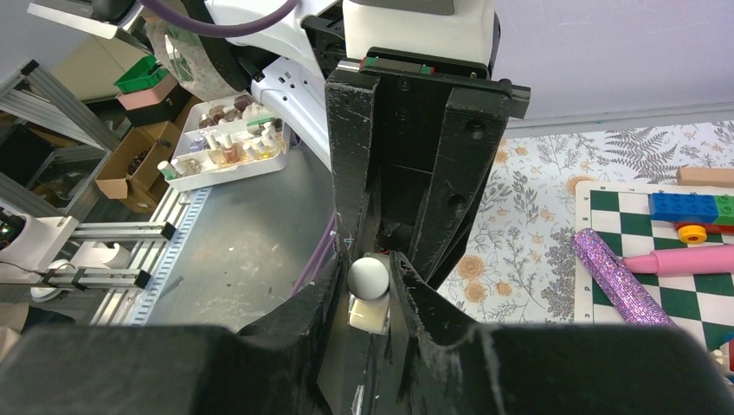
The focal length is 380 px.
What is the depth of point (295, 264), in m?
0.629
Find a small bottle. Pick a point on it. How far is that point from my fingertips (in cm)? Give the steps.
Where the fingertips would meet: at (368, 257), depth ≈ 14.9 cm
Small bottle: at (230, 149), depth ≈ 79.2 cm
Forward = object depth - fingertip depth = 79.2 - 14.9 = 64.3 cm
Right of the fingertips ≈ -29.6 cm
Down from the fingertips ≈ -15.1 cm
Total distance = √(forward² + right² + down²) = √(64.3² + (-29.6)² + (-15.1)²) = 72.4 cm
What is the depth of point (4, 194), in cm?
163.7
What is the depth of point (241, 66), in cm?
43.8
